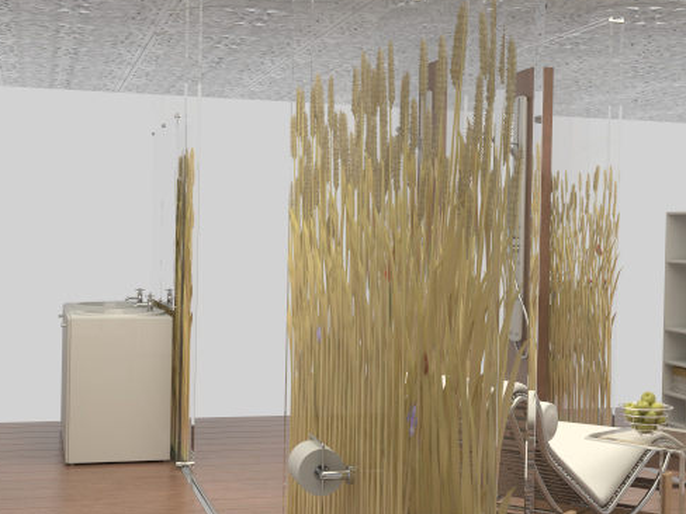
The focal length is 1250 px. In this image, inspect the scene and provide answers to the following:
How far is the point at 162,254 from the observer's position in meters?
7.51

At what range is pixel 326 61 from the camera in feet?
11.1

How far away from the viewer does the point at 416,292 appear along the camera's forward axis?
2.53 meters

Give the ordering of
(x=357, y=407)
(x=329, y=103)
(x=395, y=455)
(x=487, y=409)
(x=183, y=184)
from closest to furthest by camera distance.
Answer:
(x=487, y=409) → (x=395, y=455) → (x=357, y=407) → (x=329, y=103) → (x=183, y=184)

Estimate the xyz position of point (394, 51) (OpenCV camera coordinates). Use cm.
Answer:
(11, -45, 272)

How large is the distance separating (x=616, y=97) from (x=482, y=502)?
5606 mm

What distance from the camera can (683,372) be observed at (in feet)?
27.2

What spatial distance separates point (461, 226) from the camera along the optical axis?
226cm

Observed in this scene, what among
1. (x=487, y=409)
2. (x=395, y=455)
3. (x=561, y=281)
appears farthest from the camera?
(x=561, y=281)

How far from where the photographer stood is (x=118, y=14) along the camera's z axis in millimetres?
8967

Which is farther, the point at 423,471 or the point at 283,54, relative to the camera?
the point at 283,54

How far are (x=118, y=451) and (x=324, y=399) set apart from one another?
149 inches

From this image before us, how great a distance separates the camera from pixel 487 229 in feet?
7.00

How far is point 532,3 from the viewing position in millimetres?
2136

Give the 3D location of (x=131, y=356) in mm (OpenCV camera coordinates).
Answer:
(-1141, 537, 6873)

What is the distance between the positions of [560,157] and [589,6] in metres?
1.01

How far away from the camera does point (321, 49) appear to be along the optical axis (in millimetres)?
3443

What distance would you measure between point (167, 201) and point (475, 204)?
205 inches

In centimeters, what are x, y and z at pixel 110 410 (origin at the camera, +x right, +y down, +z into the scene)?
(-125, 83, 685)

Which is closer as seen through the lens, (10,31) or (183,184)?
(183,184)

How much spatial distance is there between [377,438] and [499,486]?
0.59 metres

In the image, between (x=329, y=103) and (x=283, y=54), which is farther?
(x=283, y=54)

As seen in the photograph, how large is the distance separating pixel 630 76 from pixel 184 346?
6.16 m
